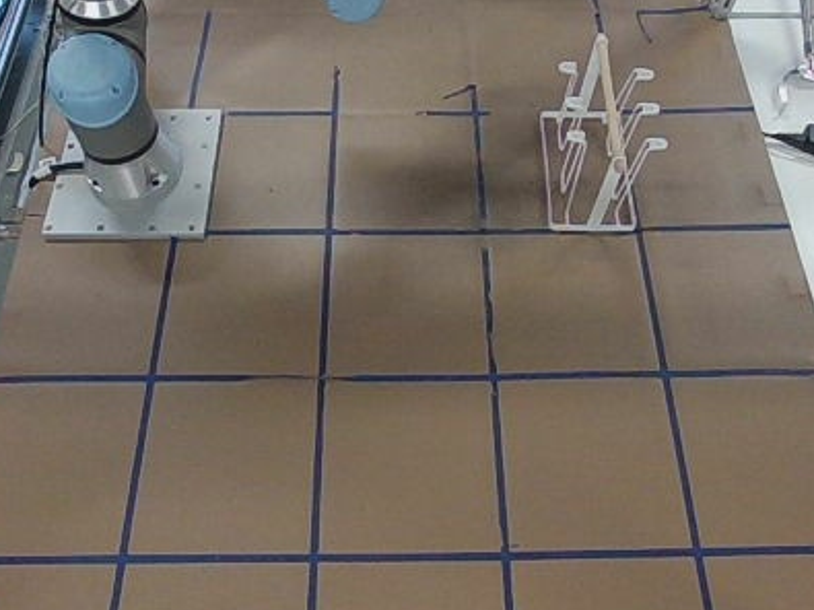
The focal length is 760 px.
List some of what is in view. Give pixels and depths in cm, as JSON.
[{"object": "white wire cup rack", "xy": [592, 163], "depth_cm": 123.2}, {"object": "wooden rack dowel", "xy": [615, 137], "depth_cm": 104.7}]
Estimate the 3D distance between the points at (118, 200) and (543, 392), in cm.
70.8
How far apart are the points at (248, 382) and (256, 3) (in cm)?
76.3
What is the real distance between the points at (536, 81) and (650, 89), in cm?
19.5
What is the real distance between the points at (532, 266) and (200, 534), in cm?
59.5
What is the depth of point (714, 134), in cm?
126.3
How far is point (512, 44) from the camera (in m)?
1.375
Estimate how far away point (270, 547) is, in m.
0.951
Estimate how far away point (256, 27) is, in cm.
139.8
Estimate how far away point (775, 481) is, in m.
0.982
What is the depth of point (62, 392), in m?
1.055
